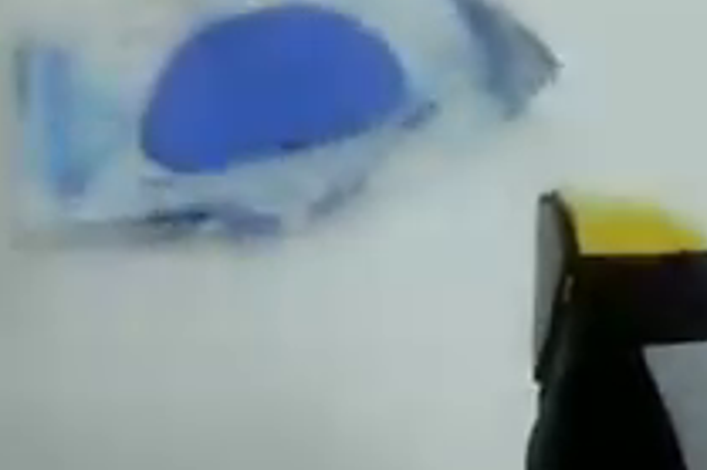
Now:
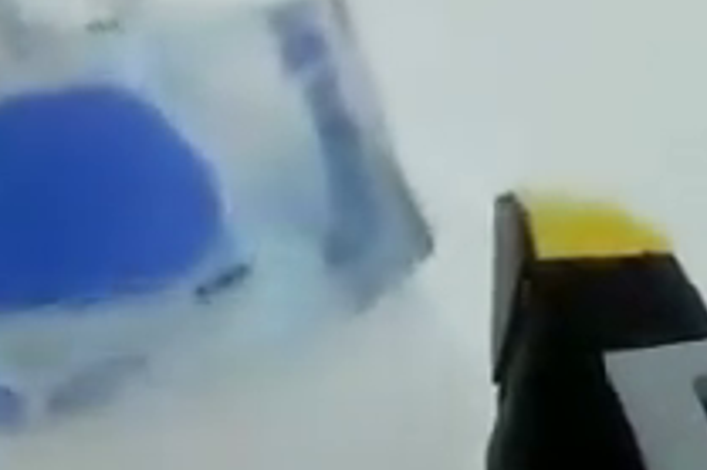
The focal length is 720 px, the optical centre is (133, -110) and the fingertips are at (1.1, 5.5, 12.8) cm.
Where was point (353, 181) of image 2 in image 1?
[497, 44]
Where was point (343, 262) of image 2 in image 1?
[498, 90]
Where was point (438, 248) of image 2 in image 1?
[561, 71]
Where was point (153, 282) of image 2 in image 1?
[366, 124]
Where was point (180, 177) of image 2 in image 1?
[374, 56]
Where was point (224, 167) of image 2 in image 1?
[403, 47]
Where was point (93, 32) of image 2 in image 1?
out of view
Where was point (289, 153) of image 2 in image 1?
[448, 34]
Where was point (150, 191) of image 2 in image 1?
[352, 67]
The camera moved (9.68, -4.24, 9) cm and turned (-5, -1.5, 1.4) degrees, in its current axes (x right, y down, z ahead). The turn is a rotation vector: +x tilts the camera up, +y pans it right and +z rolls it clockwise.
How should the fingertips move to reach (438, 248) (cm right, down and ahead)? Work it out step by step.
Match in image 1: (561, 71)
Lens distortion: large, but it has little effect on this depth
Corrected for the turn = (561, 71) rotated by (5, 1.5, -1.4) degrees = (583, -3)
Shift in y = -3 - 248 = -251 px
Pixels from centre = -3 - (-110) = 107 px
Depth = (focal length × move down - pixels from centre × move ahead) / shift = (720 × (-4.24) - 107 × 9) / (-251) = (-3052.8 - 963) / (-251) = -4015.8 / (-251) = 16.0 cm
Right of the camera ≈ 8.0 cm
Down from the camera ≈ 9.4 cm
Offset = (right, down, depth) - fingertips = (8.0, 9.4, 16.0) - (1.1, 5.5, 12.8) = (6.9, 3.9, 3.2) cm
Between the fingers? no
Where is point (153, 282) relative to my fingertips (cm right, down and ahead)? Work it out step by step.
Match in image 1: (366, 124)
Lens distortion: too large to triangulate
Depth by eye ≈ 17.5 cm
Right of the camera ≈ 0.6 cm
Down from the camera ≈ 10.7 cm
Offset = (right, down, depth) - fingertips = (0.6, 10.7, 17.5) - (1.1, 5.5, 12.8) = (-0.5, 5.2, 4.7) cm
Between the fingers? no
